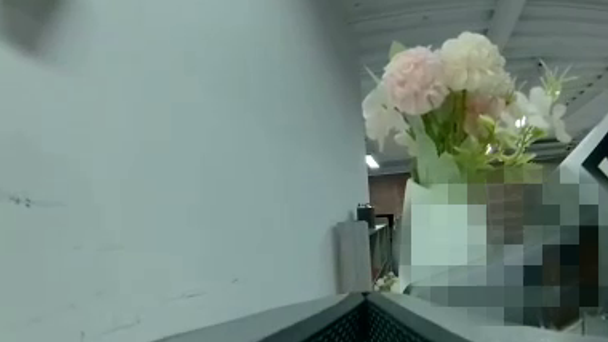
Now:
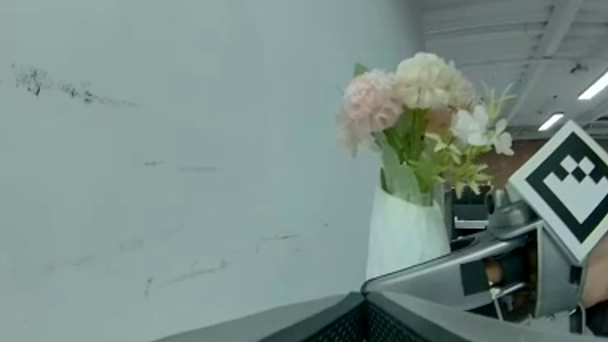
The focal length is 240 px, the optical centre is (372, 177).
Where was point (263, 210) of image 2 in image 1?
[171, 274]
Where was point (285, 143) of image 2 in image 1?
[190, 214]
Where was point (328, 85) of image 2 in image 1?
[236, 152]
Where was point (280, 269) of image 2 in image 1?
[191, 322]
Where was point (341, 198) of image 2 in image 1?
[252, 254]
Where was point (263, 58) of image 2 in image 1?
[167, 143]
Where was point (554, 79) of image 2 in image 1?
hidden
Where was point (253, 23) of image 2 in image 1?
[158, 113]
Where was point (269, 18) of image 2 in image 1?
[174, 104]
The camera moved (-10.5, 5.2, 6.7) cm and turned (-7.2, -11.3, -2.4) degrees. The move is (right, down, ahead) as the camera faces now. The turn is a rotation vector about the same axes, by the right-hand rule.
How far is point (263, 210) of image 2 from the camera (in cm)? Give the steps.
In image 1: (171, 274)
Lens distortion: too large to triangulate
Depth: about 28.1 cm
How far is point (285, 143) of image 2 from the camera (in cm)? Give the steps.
In image 1: (190, 214)
Lens distortion: too large to triangulate
Depth: about 32.7 cm
